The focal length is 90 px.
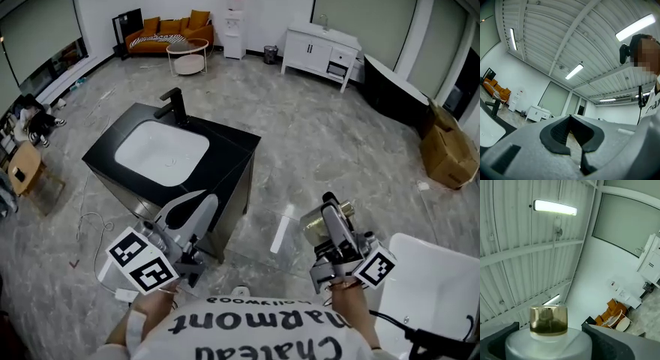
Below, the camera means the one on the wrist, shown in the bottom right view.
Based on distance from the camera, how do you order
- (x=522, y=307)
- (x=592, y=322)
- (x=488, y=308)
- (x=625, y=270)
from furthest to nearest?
(x=592, y=322) > (x=625, y=270) > (x=522, y=307) > (x=488, y=308)

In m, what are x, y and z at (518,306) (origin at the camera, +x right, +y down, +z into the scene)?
(-1.690, 1.211, 2.392)

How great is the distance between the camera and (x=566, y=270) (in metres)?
3.78

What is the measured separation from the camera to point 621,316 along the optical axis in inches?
97.38

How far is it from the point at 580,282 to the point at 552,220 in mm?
2903

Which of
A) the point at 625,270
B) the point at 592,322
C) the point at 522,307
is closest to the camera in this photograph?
the point at 522,307

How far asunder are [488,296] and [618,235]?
161.54 inches

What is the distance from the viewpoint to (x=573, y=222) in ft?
8.69

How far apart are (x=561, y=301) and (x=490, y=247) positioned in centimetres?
480.5

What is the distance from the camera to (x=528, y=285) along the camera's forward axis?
2.42 metres

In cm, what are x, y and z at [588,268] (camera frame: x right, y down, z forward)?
(75.3, -6.4, 369.7)

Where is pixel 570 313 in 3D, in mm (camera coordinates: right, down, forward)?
(90, 2515, 4808)

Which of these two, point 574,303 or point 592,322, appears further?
point 574,303

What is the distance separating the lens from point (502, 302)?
72.86 inches

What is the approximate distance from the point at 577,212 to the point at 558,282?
2.75m

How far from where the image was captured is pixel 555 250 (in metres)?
2.64

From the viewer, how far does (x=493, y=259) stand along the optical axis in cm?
117.1

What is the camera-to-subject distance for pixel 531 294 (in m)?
2.74

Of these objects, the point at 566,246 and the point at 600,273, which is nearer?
the point at 566,246

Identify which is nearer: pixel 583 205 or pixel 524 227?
pixel 524 227

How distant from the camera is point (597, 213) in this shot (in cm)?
288.2

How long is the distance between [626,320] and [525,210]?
3.62m

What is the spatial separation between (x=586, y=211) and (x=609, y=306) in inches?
138.15
